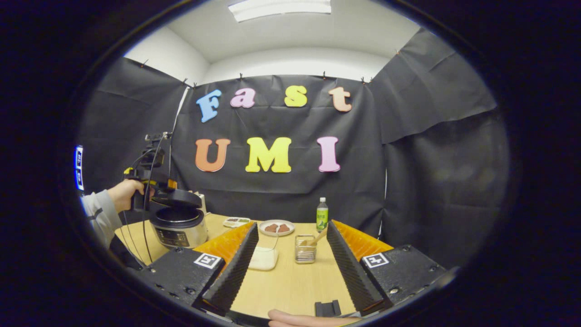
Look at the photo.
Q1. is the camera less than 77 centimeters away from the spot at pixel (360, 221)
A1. no

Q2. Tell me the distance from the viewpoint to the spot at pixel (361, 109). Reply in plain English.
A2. The camera is 109.8 centimeters from the spot at pixel (361, 109).

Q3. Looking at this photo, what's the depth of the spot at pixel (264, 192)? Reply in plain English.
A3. Maybe 108.7 centimeters.

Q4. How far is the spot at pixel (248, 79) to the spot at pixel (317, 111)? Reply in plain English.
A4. Just about 77.1 centimeters.

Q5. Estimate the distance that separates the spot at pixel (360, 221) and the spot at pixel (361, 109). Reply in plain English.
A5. My estimate is 109.5 centimeters.

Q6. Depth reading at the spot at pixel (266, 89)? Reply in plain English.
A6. 114.9 centimeters, roughly.

